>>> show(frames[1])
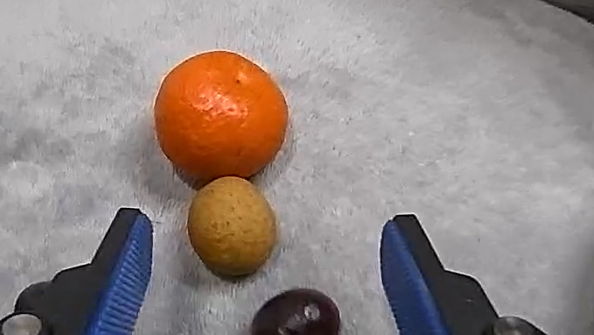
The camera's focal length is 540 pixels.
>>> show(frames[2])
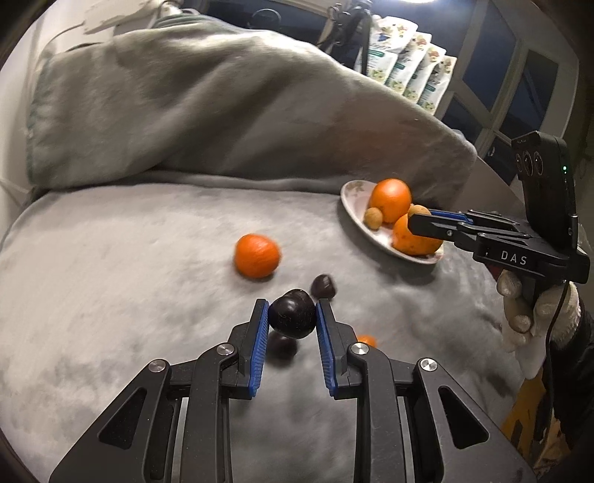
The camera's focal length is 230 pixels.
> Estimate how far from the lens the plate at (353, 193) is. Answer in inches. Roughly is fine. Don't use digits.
Thirteen inches.
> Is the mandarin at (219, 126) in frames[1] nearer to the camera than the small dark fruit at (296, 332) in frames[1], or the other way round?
The small dark fruit.
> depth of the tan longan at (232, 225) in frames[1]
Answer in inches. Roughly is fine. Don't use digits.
Six inches.
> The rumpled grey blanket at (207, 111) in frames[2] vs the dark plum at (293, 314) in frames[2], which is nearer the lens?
The dark plum.
